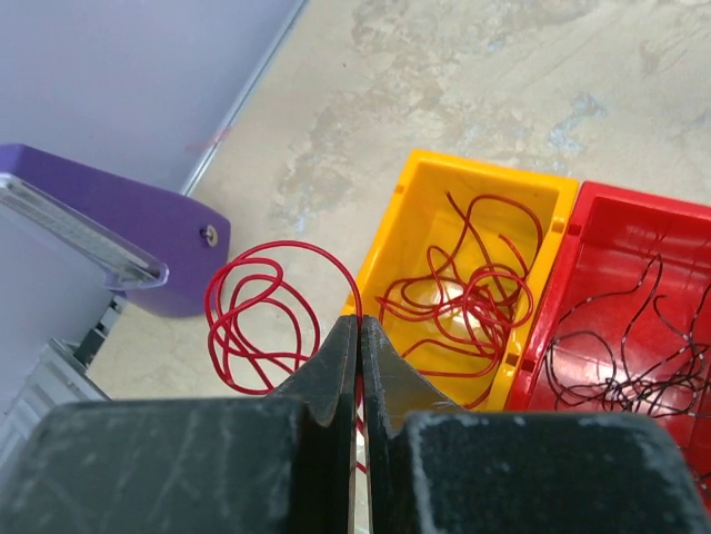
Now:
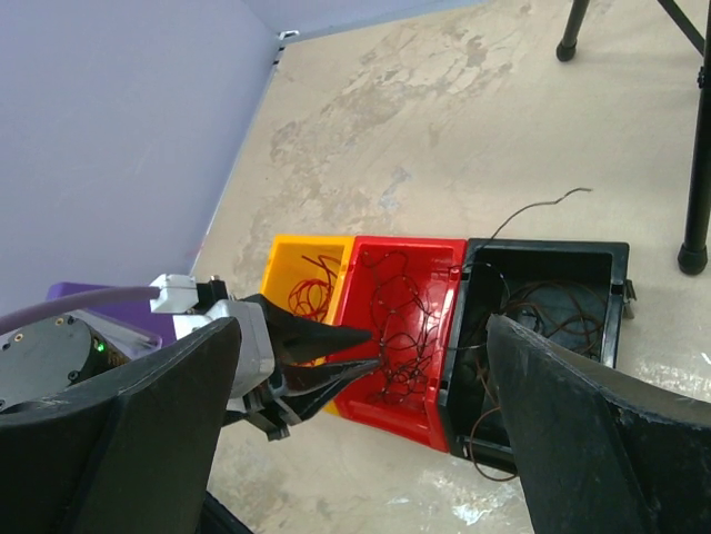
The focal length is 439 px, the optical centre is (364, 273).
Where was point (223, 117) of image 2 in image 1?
out of view
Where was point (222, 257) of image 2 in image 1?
[258, 163]
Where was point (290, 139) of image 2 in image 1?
[389, 17]
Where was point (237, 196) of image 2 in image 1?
[289, 80]
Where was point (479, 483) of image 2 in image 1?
out of view
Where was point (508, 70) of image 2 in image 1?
out of view
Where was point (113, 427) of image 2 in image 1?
on the gripper
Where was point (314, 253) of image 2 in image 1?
[475, 190]
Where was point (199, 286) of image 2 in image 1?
moved
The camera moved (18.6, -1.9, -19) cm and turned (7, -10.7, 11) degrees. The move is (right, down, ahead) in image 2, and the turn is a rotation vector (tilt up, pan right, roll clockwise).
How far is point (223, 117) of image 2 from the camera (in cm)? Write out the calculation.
Match in image 1: out of view, so can't triangulate
Depth ≈ 79.1 cm
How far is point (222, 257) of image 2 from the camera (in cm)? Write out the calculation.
Match in image 1: (258, 163)
Lens distortion: small
Without the rotation = (258, 163) rotated by (-7, 10.7, -11) degrees = (330, 234)
Parallax in x = 330 − 222 = 108 px
Pixels from centre = 330 − 364 = -34 px
Depth = (focal length × move right − pixels from centre × move ahead) / parallax = (439 × 18.6 − (-34) × (-19)) / 108 = (8165.4 − 646) / 108 = 7519.4 / 108 = 69.6 cm
